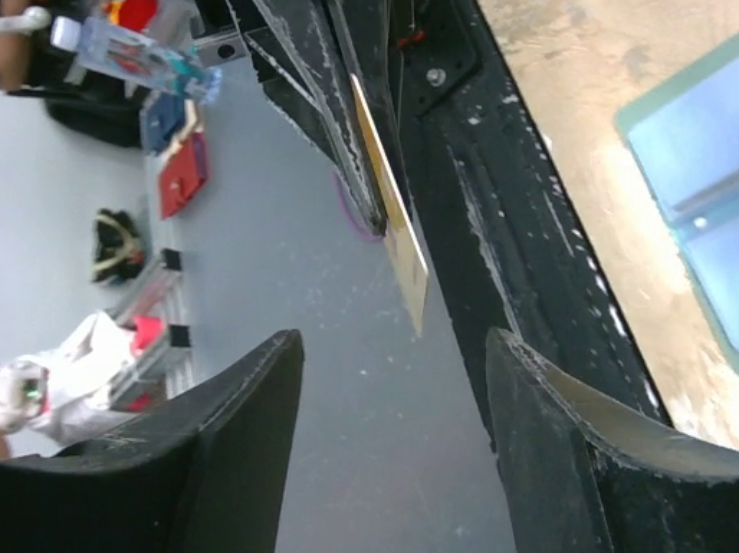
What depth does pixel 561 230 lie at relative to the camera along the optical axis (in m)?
0.341

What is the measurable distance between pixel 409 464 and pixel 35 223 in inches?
97.15

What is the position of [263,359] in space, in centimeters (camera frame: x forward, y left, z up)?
(11.7, 2.1, -1.7)

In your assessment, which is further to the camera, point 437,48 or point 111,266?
point 111,266

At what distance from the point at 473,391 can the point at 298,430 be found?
0.668 feet

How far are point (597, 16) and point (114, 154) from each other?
2777 millimetres

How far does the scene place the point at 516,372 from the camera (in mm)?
110

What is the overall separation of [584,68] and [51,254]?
2.509 m

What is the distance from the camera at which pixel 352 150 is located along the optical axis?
6.09 inches

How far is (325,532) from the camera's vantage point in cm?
47.3

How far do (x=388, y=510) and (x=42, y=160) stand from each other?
2636mm

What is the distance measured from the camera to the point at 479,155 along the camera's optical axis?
1.295 feet

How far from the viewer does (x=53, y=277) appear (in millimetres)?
2359

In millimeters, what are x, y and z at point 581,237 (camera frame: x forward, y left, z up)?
(331, -126, 23)

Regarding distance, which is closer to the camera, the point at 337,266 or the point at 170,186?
the point at 337,266

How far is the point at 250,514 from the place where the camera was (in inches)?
3.95

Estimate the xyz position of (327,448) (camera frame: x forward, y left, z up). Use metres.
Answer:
(0.481, 0.035, -0.146)

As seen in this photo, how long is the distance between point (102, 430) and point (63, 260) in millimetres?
1793

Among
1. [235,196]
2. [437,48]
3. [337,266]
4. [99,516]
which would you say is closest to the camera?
[99,516]

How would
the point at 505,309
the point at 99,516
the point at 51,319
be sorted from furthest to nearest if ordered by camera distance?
the point at 51,319 → the point at 505,309 → the point at 99,516

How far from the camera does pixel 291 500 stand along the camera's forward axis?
0.514 meters

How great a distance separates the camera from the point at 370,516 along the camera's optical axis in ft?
1.428
